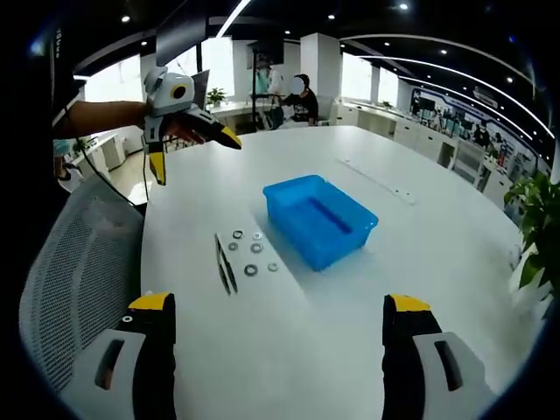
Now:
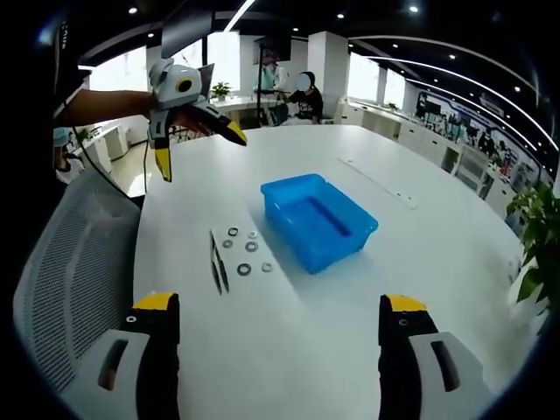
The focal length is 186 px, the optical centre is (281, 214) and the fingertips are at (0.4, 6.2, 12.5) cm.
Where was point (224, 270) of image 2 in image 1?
[231, 272]
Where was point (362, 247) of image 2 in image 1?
[364, 243]
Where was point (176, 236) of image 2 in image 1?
[180, 241]
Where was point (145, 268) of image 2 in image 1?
[151, 274]
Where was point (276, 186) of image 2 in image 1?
[278, 188]
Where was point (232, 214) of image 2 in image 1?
[235, 218]
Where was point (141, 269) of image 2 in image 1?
[147, 275]
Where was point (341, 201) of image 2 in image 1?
[341, 200]
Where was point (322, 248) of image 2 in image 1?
[325, 247]
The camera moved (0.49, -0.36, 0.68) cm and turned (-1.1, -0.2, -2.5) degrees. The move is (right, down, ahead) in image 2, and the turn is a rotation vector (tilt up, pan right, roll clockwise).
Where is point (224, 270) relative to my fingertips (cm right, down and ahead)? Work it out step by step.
Match in image 1: (231, 272)
Lens distortion: small
With the camera's turn undone = (231, 272) rotated by (1.1, 0.2, 2.5) degrees = (230, 266)
Parallax in x = 230 - 224 = 6 px, too small to triangulate
Depth: about 23.8 cm
Right of the camera: about -7.8 cm
Down from the camera: about 7.8 cm
Offset = (right, down, depth) - fingertips = (-7.8, 7.8, 23.8) - (0.4, 6.2, 12.5) = (-8.2, 1.6, 11.3) cm
Would closing now pinch that exact spot? no
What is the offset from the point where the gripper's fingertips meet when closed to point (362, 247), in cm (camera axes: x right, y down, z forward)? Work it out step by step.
Match in image 1: (364, 243)
Lens distortion: small
With the camera's turn undone = (364, 243) rotated by (1.1, 0.2, 2.5) degrees = (363, 243)
Parallax in y = 243 - 247 = -4 px, too small to triangulate
Depth: about 27.0 cm
Right of the camera: about 12.8 cm
Down from the camera: about 5.2 cm
Offset = (right, down, depth) - fingertips = (12.8, 5.2, 27.0) - (0.4, 6.2, 12.5) = (12.4, -1.0, 14.5) cm
Would closing now pinch that exact spot? no
